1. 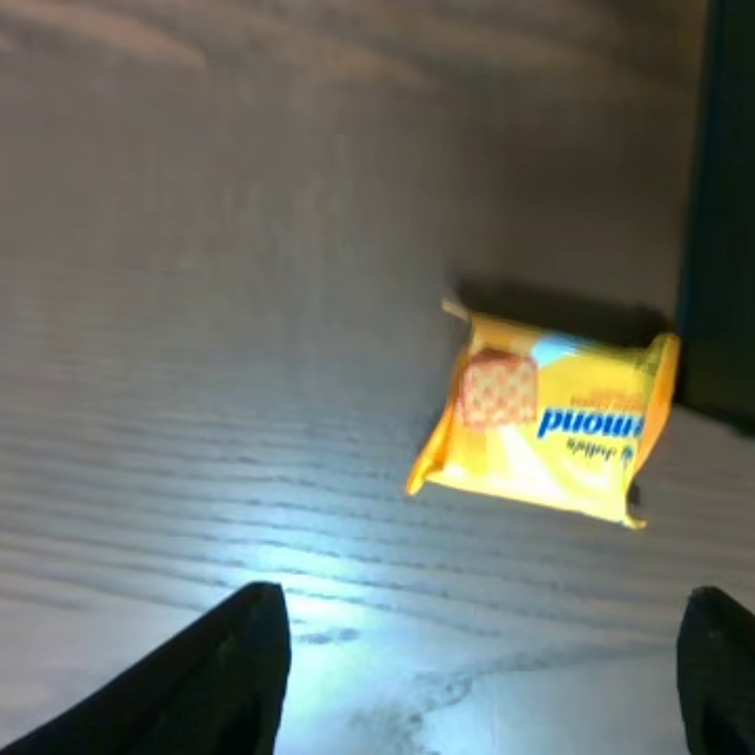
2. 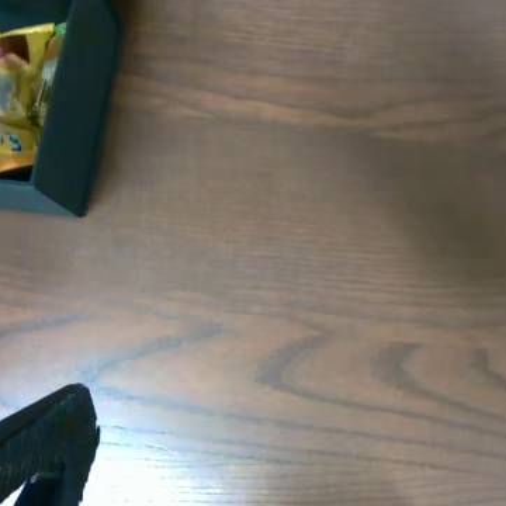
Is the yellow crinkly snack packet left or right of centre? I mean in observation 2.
left
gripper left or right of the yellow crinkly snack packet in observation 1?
left
